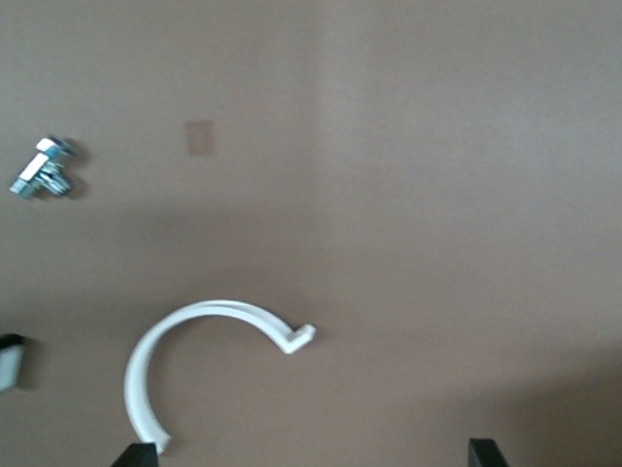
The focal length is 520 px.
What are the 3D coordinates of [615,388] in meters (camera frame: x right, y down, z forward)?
(0.288, 0.146, 0.467)

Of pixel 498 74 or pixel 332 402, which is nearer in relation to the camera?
pixel 498 74

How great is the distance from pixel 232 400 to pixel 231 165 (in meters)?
0.214

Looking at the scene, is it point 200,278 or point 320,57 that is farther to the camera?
point 200,278

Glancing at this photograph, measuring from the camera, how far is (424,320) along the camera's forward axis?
467mm

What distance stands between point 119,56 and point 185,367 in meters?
0.275

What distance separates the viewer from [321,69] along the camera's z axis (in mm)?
443

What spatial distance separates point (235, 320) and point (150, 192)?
0.134 m

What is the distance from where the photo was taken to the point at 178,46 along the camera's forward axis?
446mm

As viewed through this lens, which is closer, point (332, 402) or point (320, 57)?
point (320, 57)

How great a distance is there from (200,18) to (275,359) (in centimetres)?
30.0

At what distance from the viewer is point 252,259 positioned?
0.467 m

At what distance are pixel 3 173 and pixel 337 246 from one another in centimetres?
29.3

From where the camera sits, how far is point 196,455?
0.492m

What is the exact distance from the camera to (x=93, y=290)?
476 mm

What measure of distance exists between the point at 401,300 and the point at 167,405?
23.6 cm

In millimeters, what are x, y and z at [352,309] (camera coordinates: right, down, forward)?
(38, 69, 469)

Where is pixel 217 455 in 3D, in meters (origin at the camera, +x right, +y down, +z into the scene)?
(-0.087, 0.210, 0.492)

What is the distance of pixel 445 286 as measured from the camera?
18.20 inches

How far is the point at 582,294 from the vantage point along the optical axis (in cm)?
45.8

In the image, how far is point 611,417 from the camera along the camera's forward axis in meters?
0.471
